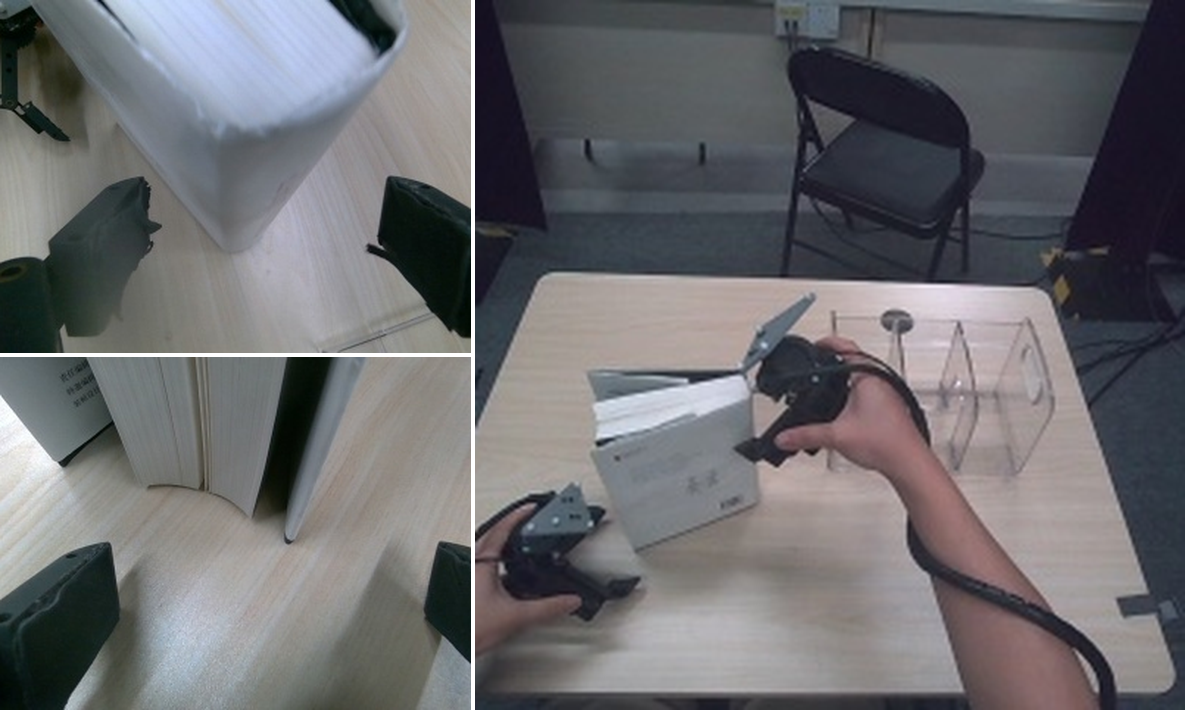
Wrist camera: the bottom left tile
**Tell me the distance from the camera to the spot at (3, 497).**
11.8 centimetres

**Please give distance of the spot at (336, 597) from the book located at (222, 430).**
6.1 centimetres

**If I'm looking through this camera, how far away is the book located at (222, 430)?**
8.8 centimetres

